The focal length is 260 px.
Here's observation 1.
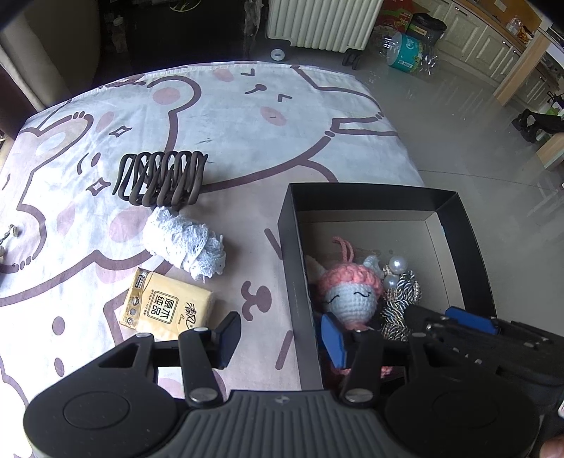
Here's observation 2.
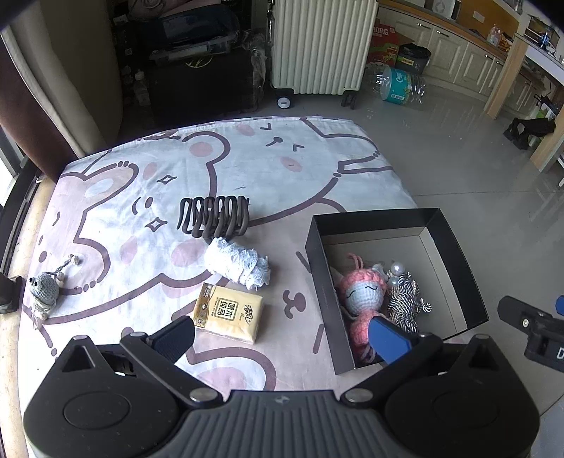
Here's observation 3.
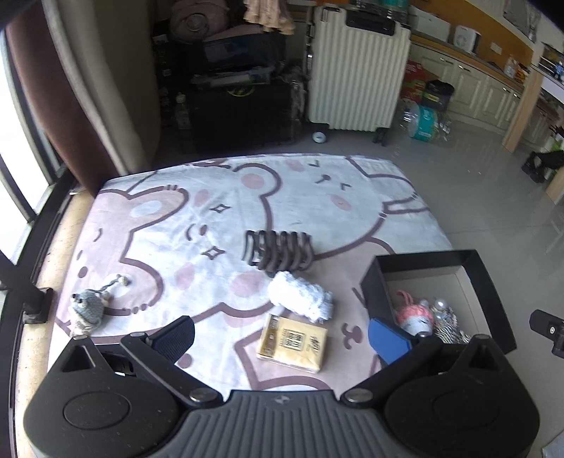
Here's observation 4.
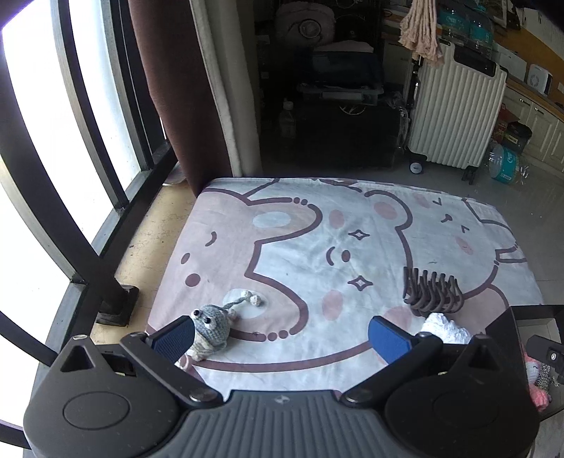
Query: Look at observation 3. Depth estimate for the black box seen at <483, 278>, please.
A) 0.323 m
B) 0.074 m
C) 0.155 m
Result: A)
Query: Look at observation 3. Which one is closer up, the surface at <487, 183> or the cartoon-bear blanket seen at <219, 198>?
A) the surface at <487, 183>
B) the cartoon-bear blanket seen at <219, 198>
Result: B)
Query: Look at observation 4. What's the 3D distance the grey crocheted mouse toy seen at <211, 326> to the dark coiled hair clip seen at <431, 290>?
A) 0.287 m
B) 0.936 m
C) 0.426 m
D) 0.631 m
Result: A)
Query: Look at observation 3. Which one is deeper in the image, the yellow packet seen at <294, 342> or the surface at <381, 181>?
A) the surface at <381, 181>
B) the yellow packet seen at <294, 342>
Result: A)
